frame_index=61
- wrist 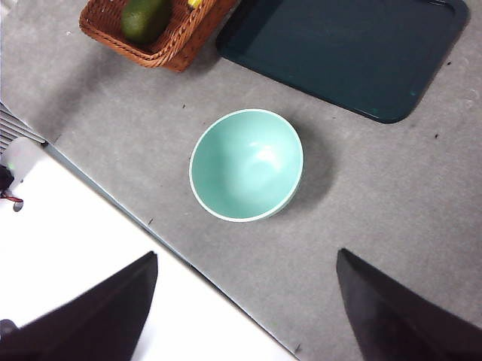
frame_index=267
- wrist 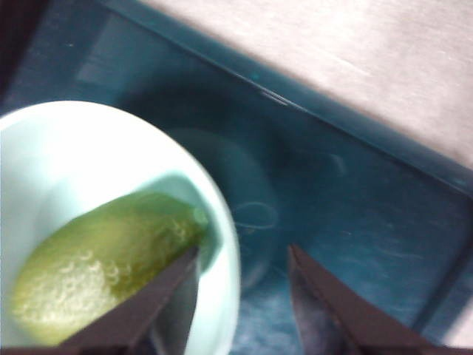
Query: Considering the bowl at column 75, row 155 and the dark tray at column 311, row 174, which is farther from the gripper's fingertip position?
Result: The bowl
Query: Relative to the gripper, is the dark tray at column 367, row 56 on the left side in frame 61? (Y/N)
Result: N
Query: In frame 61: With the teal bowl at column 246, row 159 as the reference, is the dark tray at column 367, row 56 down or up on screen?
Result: Up
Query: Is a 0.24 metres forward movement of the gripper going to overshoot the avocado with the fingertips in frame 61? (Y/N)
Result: N
